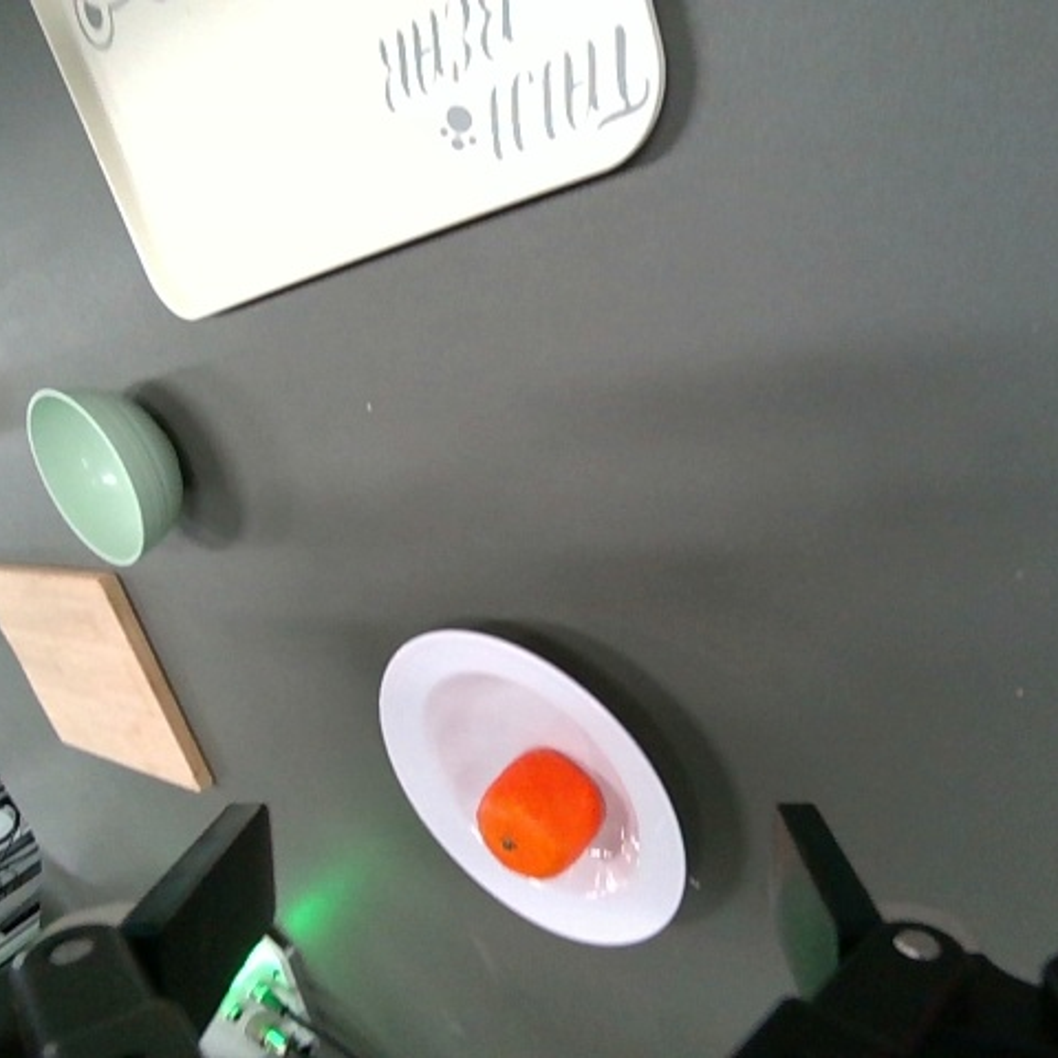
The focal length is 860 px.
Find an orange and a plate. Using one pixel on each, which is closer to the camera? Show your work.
Orange: at (541, 810), depth ≈ 47.3 cm
Plate: at (428, 702), depth ≈ 52.8 cm
Comparison: 47.3 < 52.8
Closer: orange
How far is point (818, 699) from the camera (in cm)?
39.5
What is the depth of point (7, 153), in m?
0.593
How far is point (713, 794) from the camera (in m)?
0.460
